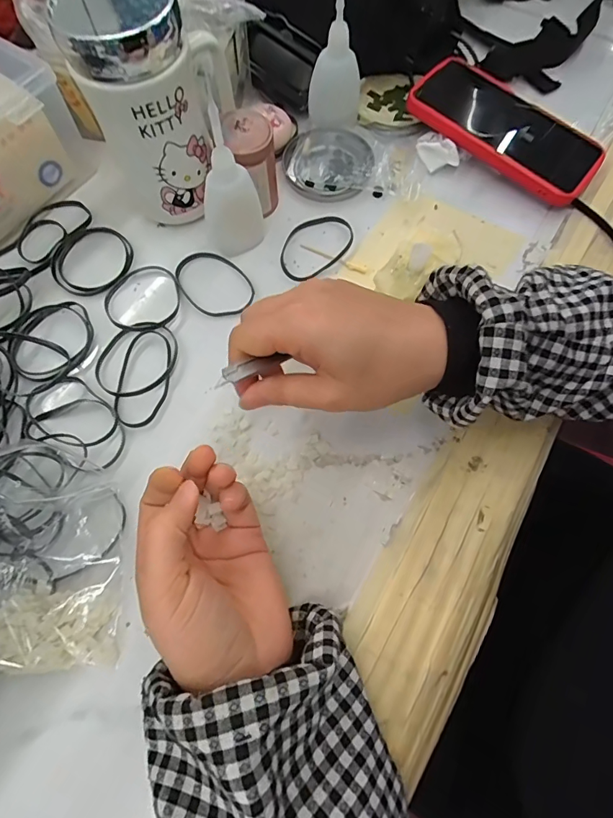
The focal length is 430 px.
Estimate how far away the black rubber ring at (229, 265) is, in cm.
34.2
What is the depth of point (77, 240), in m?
0.349
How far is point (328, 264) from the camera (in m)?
0.350
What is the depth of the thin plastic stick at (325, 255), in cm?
35.0
